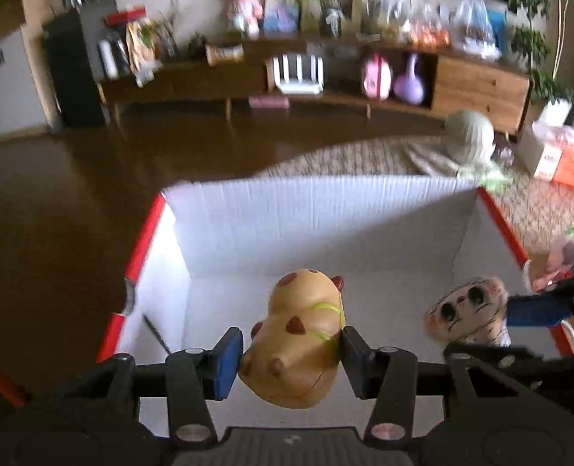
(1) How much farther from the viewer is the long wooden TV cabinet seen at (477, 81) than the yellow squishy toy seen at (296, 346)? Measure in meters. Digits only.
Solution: 1.13
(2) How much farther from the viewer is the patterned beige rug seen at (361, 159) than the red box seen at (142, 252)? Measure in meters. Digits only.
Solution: 0.27
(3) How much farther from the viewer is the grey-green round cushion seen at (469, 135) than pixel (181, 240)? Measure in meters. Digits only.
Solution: 0.12
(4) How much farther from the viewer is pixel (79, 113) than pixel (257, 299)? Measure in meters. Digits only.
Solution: 1.62
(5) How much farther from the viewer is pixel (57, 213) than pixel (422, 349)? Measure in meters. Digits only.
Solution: 1.08
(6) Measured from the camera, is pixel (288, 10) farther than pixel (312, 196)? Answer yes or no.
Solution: yes
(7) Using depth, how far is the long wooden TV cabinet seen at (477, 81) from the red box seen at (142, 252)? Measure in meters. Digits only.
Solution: 1.61
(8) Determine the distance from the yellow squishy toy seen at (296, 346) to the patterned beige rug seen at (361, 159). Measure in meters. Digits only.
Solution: 0.40
